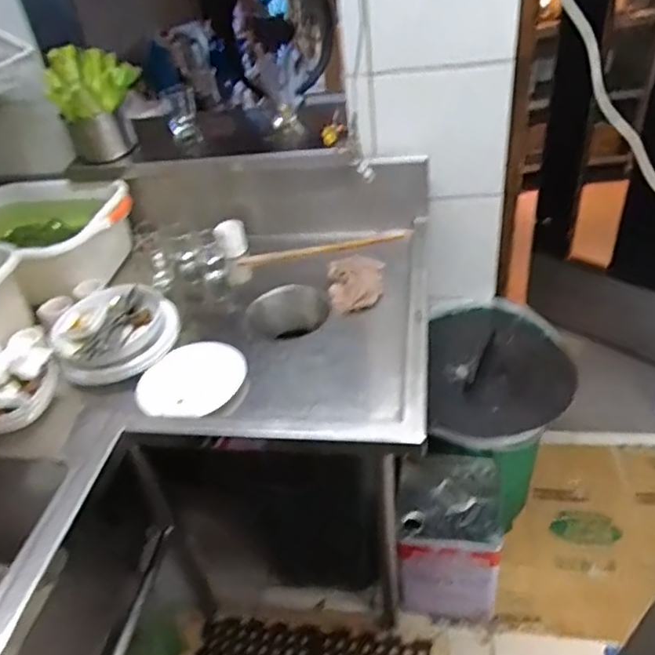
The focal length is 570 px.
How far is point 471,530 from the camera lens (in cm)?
128.8

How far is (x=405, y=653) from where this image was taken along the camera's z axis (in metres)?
1.390

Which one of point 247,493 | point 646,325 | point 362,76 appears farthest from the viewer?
point 646,325

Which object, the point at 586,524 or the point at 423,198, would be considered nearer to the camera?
the point at 423,198

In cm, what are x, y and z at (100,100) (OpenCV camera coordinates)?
(-52.4, -52.5, 131.9)

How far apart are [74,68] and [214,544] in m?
1.212

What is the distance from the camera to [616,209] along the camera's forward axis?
1950 mm

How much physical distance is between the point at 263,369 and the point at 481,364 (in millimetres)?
531

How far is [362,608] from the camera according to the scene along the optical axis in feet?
4.853

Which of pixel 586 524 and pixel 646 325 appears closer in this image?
pixel 586 524

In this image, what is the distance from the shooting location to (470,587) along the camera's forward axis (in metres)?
1.343

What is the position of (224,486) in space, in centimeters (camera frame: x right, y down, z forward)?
(-25.9, 40.2, 143.3)

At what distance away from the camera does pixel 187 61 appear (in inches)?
91.80

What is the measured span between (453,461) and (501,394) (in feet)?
0.856

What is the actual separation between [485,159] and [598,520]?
105.7 cm

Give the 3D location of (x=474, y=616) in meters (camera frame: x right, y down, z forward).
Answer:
(0.362, 0.715, 1.398)

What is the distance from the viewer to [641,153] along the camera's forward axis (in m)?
1.047

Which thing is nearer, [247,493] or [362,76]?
[362,76]

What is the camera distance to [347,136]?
129.5 cm

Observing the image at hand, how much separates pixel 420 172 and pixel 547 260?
1108 mm

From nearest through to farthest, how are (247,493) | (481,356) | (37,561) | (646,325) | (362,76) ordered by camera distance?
(37,561) < (362,76) < (481,356) < (247,493) < (646,325)

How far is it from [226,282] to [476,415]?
0.657 meters

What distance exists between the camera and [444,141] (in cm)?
145.1
